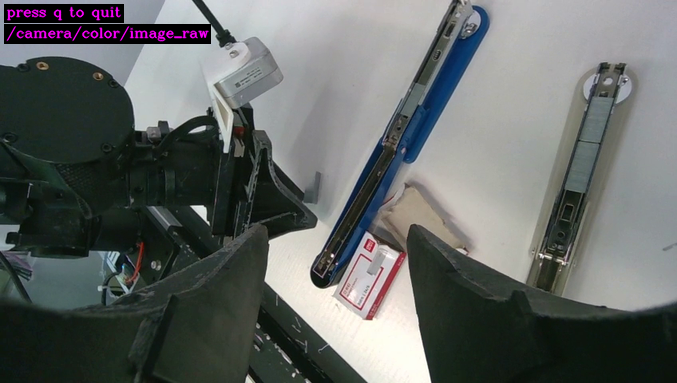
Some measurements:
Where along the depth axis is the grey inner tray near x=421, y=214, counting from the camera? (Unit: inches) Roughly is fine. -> 12 inches
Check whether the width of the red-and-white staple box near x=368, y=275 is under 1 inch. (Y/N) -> N
